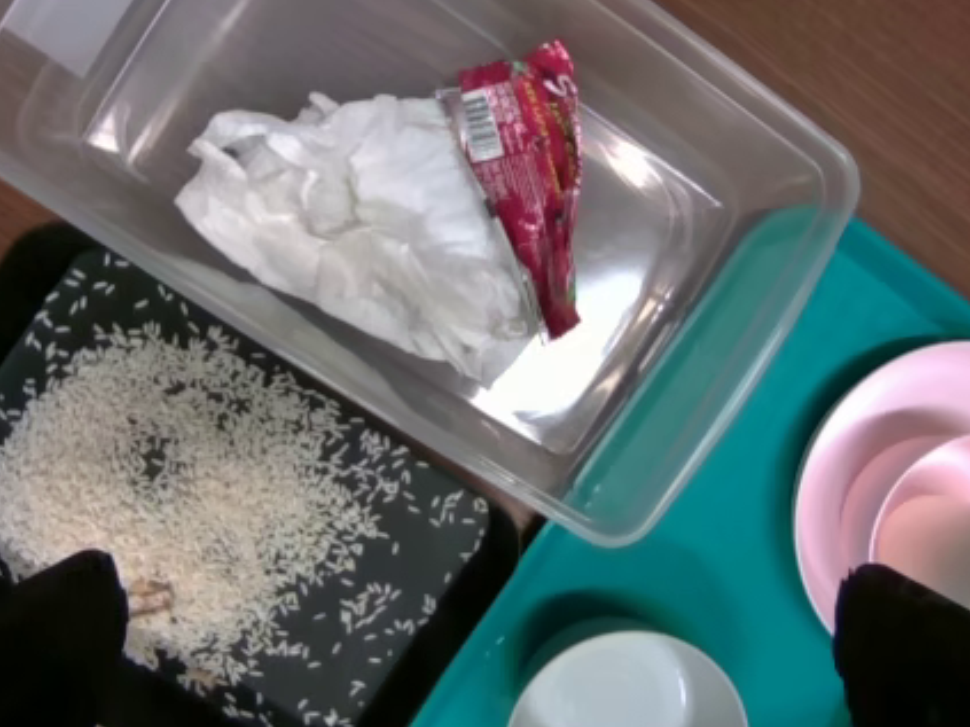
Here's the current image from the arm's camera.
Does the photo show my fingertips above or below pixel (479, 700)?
In the photo, the fingertips are above pixel (479, 700).

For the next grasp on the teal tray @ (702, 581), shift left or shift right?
From what I can see, right.

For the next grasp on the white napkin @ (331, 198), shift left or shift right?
From what I can see, left.

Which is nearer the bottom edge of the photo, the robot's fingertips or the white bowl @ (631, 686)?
The white bowl @ (631, 686) is nearer the bottom of the photo than the robot's fingertips.

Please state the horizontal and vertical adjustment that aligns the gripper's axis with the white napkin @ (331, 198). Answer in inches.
Move 2.8 in left and 0.9 in down.

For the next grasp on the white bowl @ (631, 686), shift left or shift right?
From what I can see, right.

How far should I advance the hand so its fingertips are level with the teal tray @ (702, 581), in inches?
9.1 in along the approach axis.

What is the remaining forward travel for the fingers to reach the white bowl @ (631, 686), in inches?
That'd be 7.9 in.

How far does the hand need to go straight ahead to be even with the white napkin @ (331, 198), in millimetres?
It's 260 mm.

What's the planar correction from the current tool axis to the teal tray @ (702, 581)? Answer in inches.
It's 4.6 in right and 8.9 in down in the gripper's frame.

